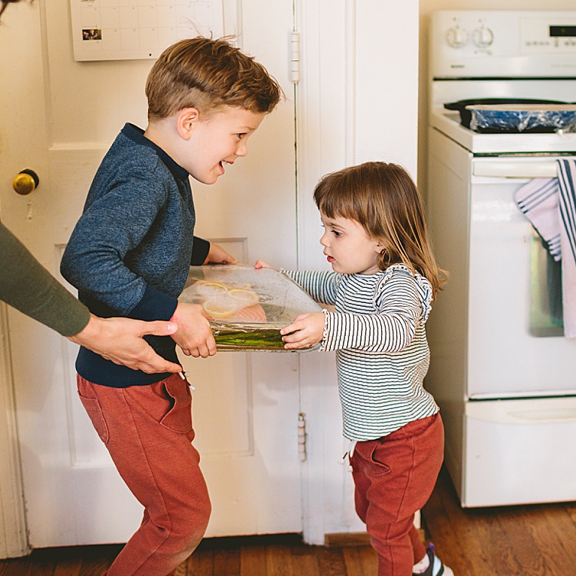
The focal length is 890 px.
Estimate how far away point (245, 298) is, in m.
1.47
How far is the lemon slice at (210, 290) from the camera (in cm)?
149.4
